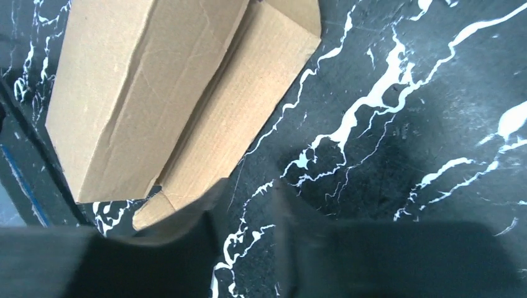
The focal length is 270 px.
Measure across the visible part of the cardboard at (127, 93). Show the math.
True size ≈ 10.9 cm
Endpoints: (56, 78), (194, 108)
Size in pixels = √((194 - 56)² + (108 - 78)²) = 141 px
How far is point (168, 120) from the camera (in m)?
0.189
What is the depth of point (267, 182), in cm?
19.0
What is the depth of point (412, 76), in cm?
13.9
